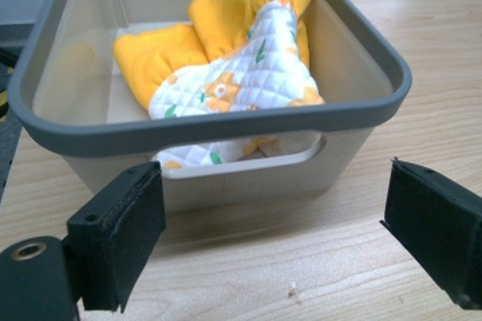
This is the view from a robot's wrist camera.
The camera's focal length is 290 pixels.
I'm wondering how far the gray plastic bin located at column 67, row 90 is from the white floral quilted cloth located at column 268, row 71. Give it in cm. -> 11.7 cm.
